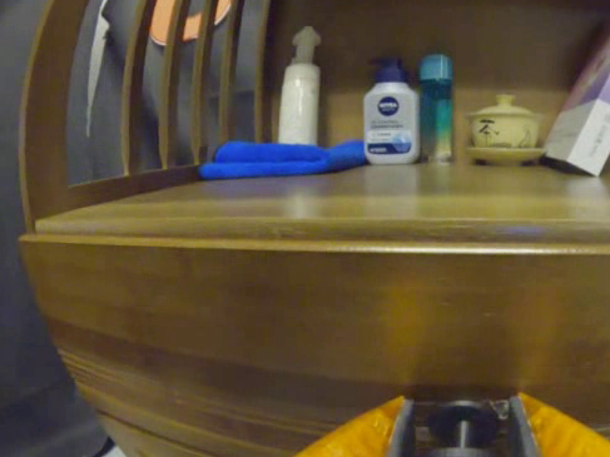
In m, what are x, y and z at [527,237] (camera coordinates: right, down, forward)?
(0.068, 0.003, 0.110)

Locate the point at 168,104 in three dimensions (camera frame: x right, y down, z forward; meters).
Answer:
(-0.142, -0.129, 0.354)

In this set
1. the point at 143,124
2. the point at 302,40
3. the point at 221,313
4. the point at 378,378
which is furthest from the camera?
the point at 302,40

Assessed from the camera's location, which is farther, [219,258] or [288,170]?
[288,170]

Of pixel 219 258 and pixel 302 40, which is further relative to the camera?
pixel 302 40

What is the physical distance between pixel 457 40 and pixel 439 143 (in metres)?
0.153

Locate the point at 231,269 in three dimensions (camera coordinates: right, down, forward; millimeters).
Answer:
(-29, 17, 152)

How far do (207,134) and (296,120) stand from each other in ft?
0.360

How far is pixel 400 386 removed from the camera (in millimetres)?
135

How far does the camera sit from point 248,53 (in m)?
0.483

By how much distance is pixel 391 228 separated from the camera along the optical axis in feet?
0.429

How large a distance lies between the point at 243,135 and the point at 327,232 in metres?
0.381

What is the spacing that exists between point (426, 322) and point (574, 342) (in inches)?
2.01

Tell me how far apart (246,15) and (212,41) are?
4.28 inches

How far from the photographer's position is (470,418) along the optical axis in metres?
0.113

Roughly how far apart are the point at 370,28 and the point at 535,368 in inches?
19.05

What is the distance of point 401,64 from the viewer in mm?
422

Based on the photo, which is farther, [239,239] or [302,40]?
[302,40]

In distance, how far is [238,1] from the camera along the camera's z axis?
410mm

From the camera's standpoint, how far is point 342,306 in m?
0.136

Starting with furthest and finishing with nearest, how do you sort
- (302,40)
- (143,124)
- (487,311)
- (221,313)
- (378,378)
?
(302,40)
(143,124)
(221,313)
(378,378)
(487,311)

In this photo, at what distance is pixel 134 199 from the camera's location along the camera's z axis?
291 mm

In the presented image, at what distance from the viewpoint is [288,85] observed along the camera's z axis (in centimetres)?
46.5
